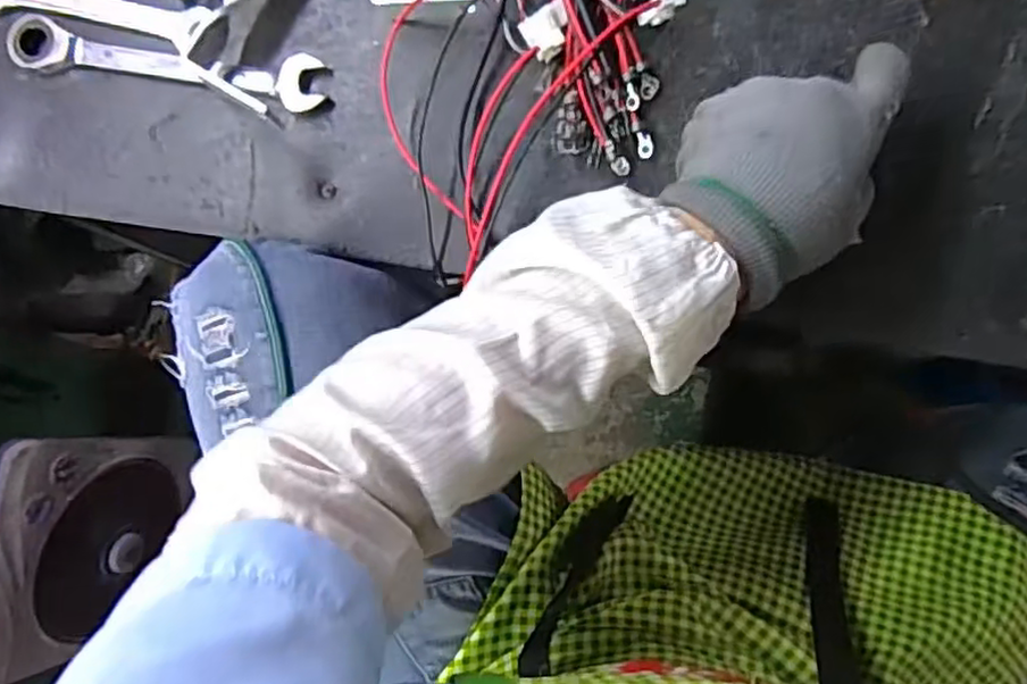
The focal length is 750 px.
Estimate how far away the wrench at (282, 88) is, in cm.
45.1
